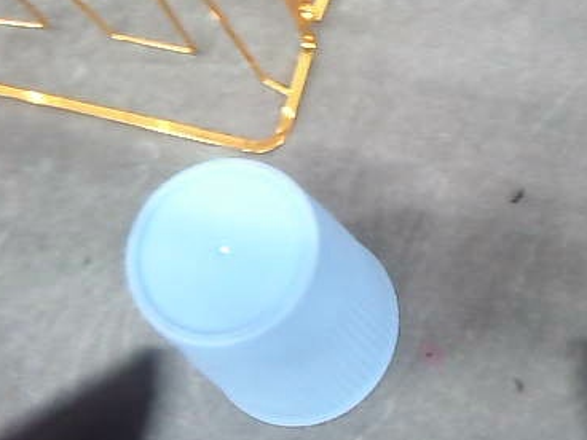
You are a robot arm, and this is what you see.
- greater camera distance (the point at x=139, y=157, the point at x=509, y=405): the point at x=139, y=157
- greater camera distance (the point at x=474, y=428, the point at x=273, y=153): the point at x=273, y=153
- greater camera distance (the point at x=498, y=416, the point at x=294, y=260): the point at x=498, y=416
